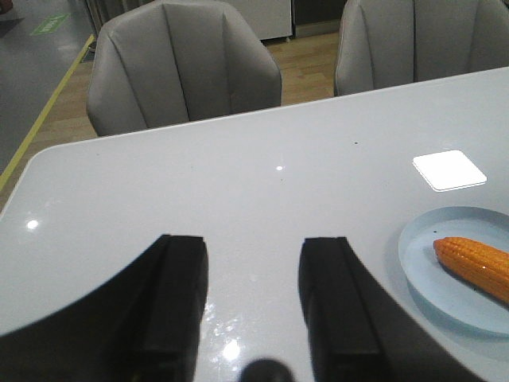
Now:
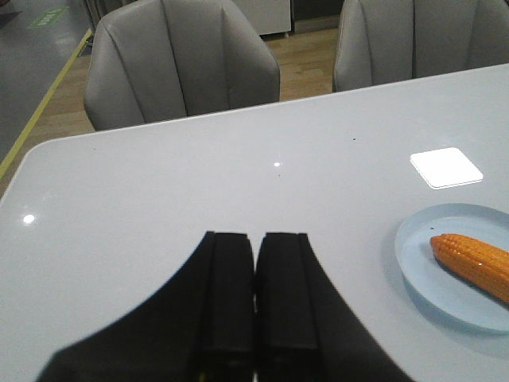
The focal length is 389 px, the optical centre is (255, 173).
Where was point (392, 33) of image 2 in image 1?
[393, 36]
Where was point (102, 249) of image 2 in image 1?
[106, 254]
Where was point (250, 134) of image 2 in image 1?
[253, 139]
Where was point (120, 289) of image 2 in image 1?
hidden
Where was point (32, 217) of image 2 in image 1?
[36, 223]
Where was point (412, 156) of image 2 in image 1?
[414, 159]
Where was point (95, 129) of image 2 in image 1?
[98, 134]
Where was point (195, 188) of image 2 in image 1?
[197, 192]
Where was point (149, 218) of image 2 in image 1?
[152, 223]
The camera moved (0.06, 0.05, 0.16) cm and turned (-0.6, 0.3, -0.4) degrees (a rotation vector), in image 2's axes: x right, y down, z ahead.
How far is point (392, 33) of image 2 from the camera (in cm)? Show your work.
Match in image 1: (393, 36)
Lens distortion: small
Without the rotation = (393, 36) rotated by (0.6, -0.3, 0.4) degrees = (392, 33)
Parallax in x = 392 - 392 = 0 px, too small to triangulate
Depth by eye ≈ 98.3 cm
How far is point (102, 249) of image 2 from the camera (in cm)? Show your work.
Match in image 1: (106, 254)
Lens distortion: small
Without the rotation = (106, 254) rotated by (0.6, -0.3, 0.4) degrees = (103, 249)
Parallax in x = 103 - 102 = 1 px, too small to triangulate
Depth by eye ≈ 55.9 cm
